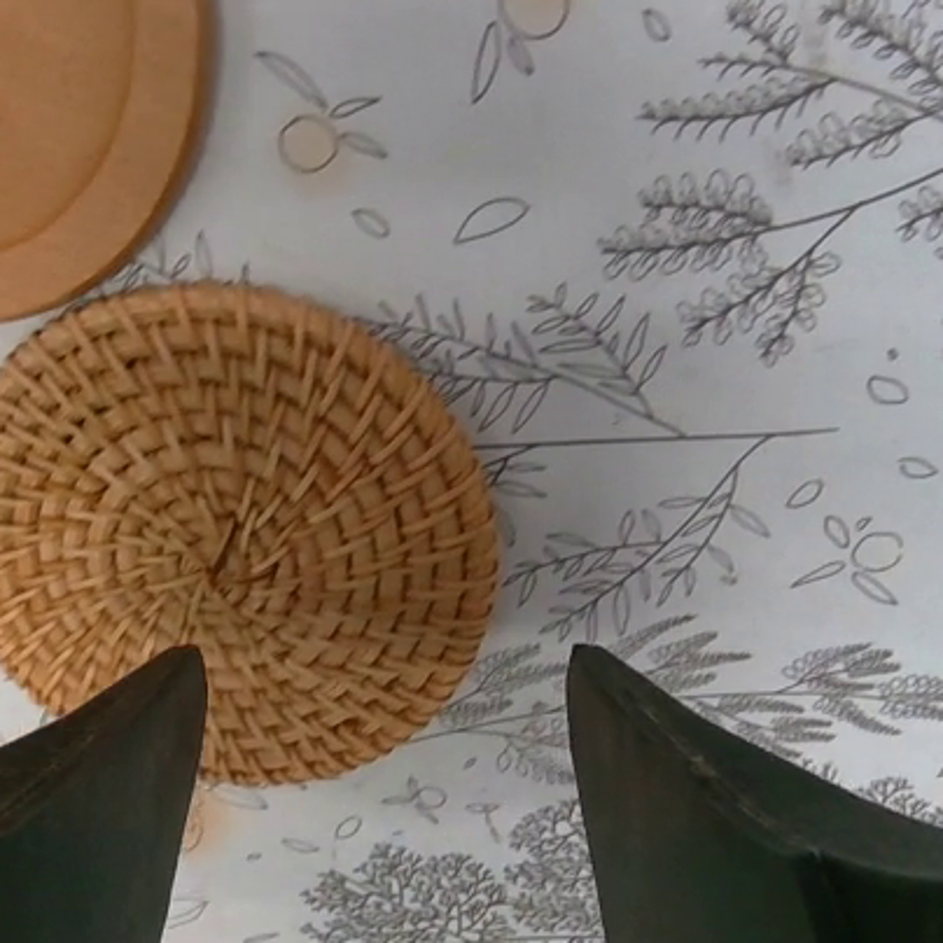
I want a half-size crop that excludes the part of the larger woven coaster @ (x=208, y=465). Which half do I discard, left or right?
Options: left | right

left

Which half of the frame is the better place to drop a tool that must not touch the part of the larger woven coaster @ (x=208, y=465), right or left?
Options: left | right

right

